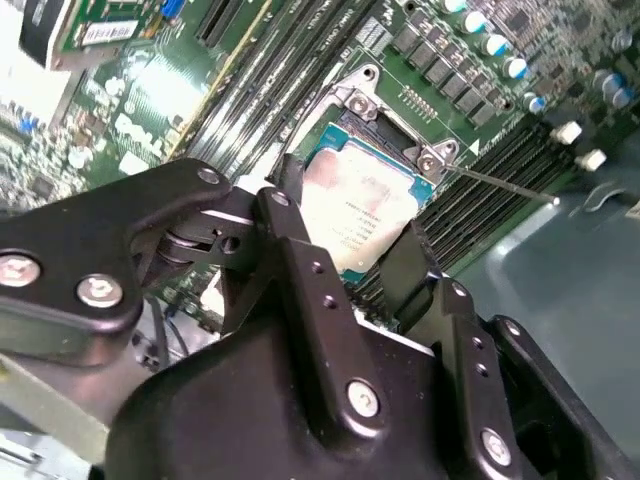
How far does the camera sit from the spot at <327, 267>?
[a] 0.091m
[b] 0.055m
a
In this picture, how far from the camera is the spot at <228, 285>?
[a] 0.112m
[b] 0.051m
a
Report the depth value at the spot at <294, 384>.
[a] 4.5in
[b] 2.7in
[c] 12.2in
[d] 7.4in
b
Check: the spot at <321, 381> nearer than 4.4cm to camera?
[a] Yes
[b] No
b
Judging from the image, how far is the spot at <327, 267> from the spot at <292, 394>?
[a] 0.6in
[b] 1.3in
b
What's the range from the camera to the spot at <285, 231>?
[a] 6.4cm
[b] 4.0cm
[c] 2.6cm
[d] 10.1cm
d
